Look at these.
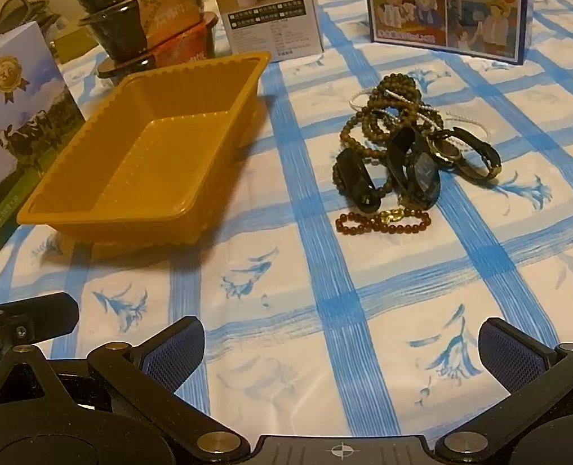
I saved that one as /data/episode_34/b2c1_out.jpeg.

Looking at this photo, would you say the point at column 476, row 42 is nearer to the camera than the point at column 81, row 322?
No
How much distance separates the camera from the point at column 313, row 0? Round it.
Its depth is about 52 centimetres.
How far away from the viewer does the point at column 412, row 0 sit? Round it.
Somewhere near 48 centimetres.
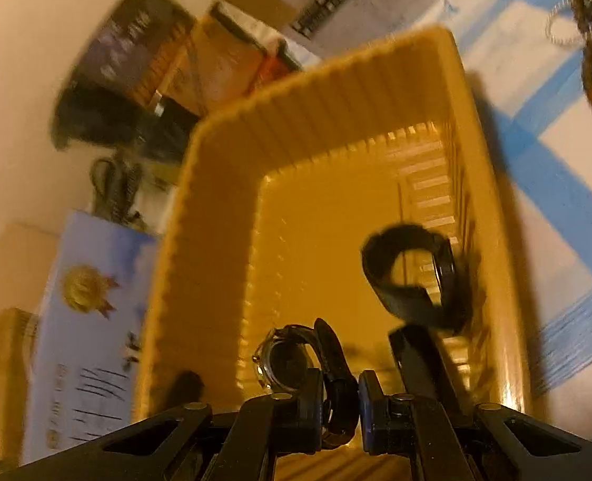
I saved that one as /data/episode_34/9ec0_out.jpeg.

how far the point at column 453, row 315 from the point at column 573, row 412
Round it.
I get 8 centimetres.
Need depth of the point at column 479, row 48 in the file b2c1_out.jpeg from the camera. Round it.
47 centimetres, roughly.
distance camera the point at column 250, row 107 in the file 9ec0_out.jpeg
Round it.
29 centimetres from the camera.
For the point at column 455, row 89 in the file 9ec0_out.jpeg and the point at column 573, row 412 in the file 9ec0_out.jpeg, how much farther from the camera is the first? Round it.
It's 6 centimetres deeper.
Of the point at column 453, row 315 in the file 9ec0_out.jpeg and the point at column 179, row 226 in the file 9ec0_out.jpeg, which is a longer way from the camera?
The point at column 179, row 226 in the file 9ec0_out.jpeg is farther.
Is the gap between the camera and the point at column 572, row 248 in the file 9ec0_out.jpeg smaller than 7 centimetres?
No
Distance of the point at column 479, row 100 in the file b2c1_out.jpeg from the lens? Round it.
About 41 centimetres from the camera.
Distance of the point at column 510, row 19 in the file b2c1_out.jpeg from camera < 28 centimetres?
No
